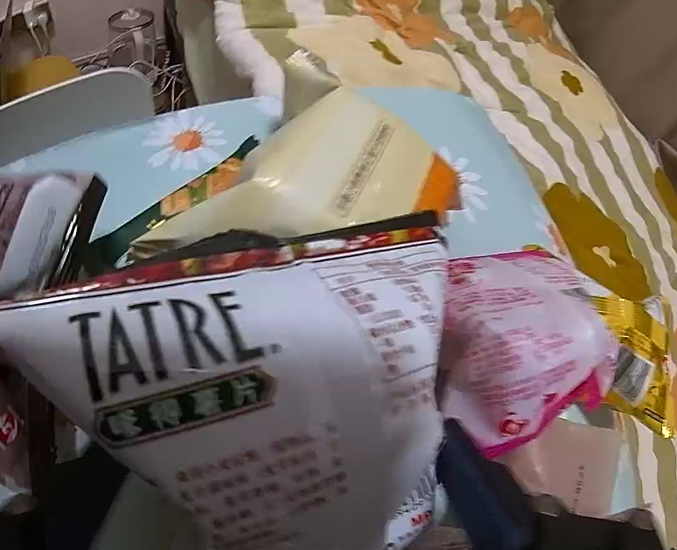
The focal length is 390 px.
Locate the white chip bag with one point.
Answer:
(280, 422)

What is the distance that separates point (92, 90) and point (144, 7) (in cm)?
115.0

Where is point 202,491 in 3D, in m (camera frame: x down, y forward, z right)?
(0.039, 0.059, -0.024)

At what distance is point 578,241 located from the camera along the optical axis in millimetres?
518

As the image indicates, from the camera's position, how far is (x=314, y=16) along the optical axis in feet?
1.679

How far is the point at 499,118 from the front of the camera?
57.2 centimetres

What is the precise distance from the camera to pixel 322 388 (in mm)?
64

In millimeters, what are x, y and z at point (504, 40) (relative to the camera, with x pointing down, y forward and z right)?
(-565, 751, 415)

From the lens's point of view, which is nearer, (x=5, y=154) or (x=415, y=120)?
(x=5, y=154)

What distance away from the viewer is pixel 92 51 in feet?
2.946

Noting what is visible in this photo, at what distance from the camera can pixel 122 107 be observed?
15.7 centimetres

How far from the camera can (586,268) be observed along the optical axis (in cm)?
50.5

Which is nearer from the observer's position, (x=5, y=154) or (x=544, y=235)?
(x=5, y=154)

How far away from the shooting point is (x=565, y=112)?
684 millimetres

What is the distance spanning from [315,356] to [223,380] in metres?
0.016

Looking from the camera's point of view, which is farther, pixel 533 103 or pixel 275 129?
pixel 533 103

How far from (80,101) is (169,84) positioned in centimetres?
106.7

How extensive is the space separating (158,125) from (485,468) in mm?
185
